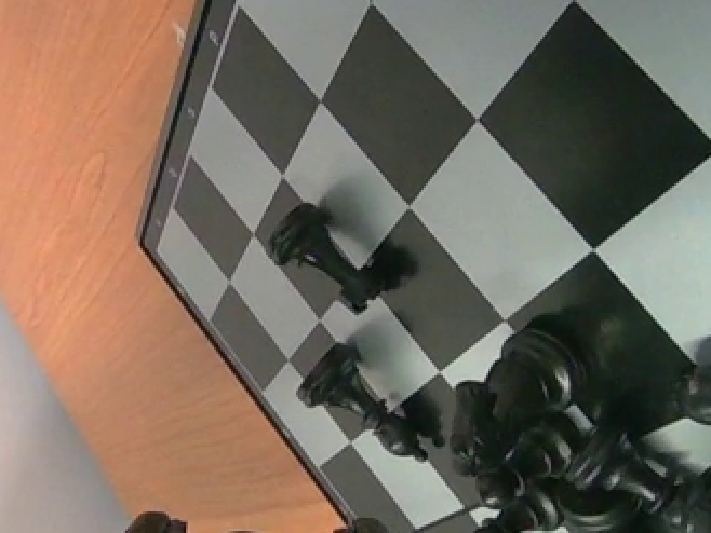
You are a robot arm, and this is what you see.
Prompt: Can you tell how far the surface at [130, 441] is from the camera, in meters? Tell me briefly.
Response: The estimated depth of the surface at [130, 441] from the camera is 0.516 meters.

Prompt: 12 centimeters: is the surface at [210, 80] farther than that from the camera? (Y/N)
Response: Y

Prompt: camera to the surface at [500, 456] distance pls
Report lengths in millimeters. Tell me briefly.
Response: In this image, the depth of the surface at [500, 456] is roughly 164 millimeters.

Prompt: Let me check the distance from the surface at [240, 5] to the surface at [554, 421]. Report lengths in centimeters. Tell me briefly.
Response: The estimated distance from the surface at [554, 421] to the surface at [240, 5] is 11.6 centimeters.

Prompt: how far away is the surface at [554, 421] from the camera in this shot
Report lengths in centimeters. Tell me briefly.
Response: The z-distance from the camera to the surface at [554, 421] is 17.9 centimeters.

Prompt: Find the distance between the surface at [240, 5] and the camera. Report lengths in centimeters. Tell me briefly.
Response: The range from the camera to the surface at [240, 5] is 19.7 centimeters.

